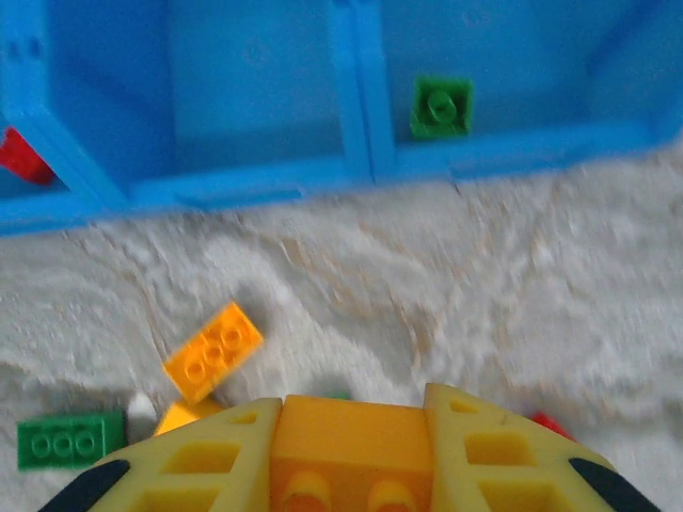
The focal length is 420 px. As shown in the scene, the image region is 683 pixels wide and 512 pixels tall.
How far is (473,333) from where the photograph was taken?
0.867 ft

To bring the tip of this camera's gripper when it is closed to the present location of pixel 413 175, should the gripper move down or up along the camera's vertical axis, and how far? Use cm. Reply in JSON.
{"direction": "up", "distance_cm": 7.9}

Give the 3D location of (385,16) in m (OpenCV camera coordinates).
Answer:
(0.029, -0.163, 0.281)

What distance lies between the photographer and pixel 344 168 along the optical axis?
22.3 centimetres

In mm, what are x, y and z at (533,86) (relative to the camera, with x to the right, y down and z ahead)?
(122, -109, 266)

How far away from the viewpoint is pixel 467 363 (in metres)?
0.263

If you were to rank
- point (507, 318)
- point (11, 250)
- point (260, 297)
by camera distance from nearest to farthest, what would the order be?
point (507, 318) → point (260, 297) → point (11, 250)

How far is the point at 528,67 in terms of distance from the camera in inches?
10.50

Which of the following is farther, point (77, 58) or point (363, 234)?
point (363, 234)

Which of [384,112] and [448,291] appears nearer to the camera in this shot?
[384,112]

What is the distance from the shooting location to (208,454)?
0.072 m

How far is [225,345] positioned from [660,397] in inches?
10.47

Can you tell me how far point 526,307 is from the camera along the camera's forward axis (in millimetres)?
261

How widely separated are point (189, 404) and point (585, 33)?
335 millimetres

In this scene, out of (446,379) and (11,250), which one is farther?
(11,250)

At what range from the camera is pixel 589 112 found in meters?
0.254

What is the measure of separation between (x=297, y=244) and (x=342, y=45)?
0.141m

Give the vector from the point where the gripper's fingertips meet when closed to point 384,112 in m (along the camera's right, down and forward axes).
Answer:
(0.018, -0.102, 0.098)

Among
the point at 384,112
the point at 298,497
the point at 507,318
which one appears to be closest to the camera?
the point at 298,497

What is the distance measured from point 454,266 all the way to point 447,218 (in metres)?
0.032

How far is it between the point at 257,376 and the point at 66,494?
231mm

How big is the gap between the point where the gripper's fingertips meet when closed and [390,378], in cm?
18.3

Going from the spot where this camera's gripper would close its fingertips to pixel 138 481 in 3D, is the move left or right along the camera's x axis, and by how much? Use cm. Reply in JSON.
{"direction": "left", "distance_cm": 3.0}

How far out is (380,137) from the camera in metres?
0.201

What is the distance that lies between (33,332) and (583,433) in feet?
1.254

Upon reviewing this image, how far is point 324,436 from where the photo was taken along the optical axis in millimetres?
74

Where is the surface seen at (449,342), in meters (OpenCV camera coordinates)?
(0.068, 0.055, 0.266)
